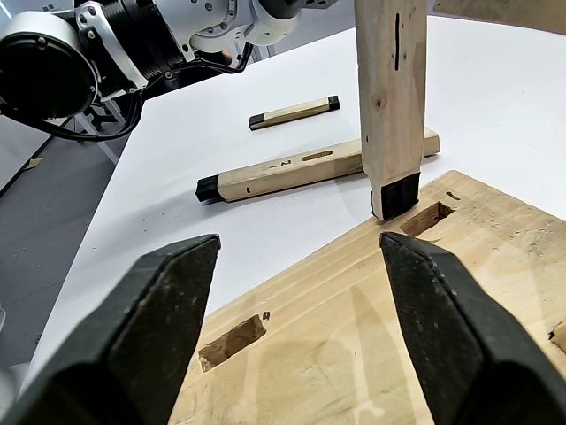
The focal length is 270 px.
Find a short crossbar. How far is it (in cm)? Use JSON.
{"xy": [294, 112], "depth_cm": 40.3}
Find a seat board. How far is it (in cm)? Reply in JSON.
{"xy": [354, 336], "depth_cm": 13.6}
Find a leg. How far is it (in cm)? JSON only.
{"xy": [389, 80], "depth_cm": 14.5}
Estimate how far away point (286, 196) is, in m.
0.280
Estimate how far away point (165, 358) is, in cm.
6.6
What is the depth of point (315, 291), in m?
0.163
